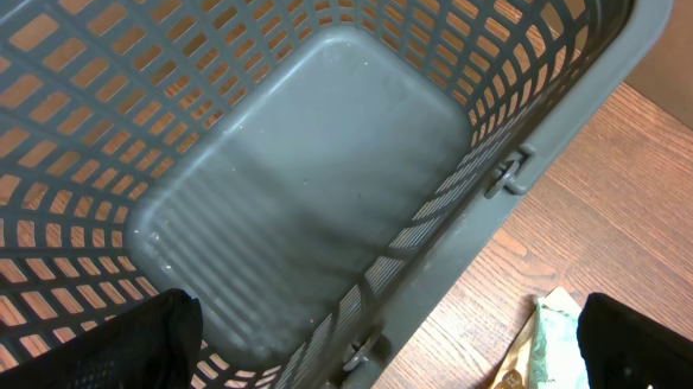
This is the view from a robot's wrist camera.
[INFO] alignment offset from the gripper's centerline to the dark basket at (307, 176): 0.084m left / 0.120m down
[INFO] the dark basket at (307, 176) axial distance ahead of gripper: 0.322m
